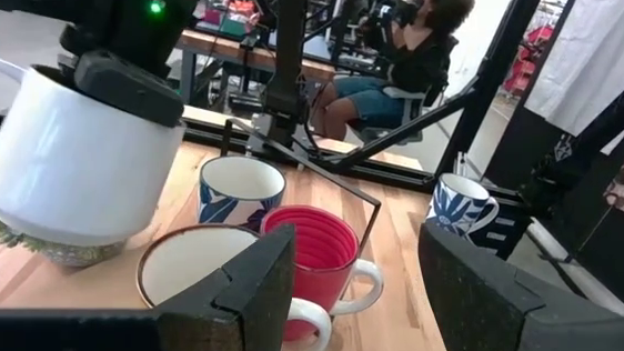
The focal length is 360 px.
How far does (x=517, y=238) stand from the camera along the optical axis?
0.805 meters

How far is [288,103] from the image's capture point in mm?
665

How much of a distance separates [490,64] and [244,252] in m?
0.680

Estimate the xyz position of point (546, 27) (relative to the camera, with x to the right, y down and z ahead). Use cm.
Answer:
(176.7, -111.7, 259.8)

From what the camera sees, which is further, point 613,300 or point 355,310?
point 613,300

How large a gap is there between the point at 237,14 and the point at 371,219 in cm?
185.4

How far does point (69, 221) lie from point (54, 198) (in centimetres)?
1.6

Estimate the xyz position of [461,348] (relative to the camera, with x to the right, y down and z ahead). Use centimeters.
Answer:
(3.4, 3.9, 7.9)

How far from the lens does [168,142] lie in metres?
0.238

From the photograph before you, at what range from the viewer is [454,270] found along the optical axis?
0.262ft

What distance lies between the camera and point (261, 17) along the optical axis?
69.31 inches

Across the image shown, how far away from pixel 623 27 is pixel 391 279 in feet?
7.806

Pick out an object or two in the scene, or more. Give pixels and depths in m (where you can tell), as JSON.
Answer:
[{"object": "person", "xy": [418, 41]}, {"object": "mug", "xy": [78, 164], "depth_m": 0.208}]

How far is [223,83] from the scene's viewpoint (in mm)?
3005

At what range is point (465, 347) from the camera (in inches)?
3.01

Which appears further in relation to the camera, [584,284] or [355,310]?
[584,284]

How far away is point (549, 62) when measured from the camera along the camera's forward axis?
2424mm
